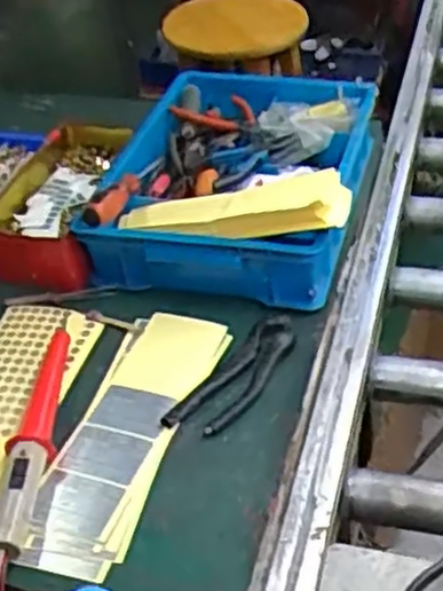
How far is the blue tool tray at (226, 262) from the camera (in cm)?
97.1
